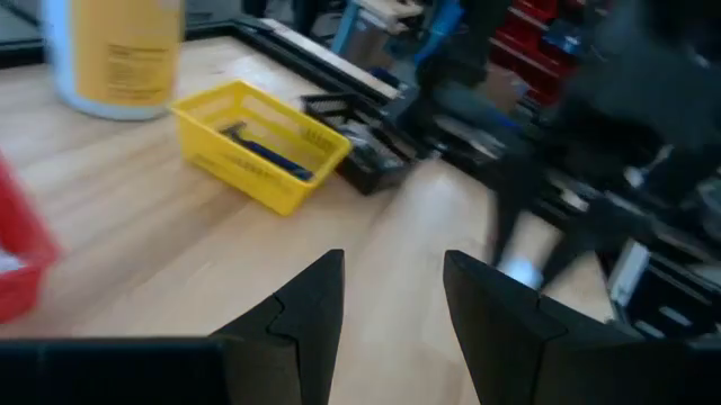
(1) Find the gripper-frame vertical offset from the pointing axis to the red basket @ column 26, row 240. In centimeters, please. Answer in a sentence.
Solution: Go 3.6cm down.
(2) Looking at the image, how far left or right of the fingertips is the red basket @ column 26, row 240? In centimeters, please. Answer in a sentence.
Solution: It's 20.7cm to the left.
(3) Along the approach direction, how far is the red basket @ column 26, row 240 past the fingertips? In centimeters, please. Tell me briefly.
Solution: About 9.4cm along the axis.
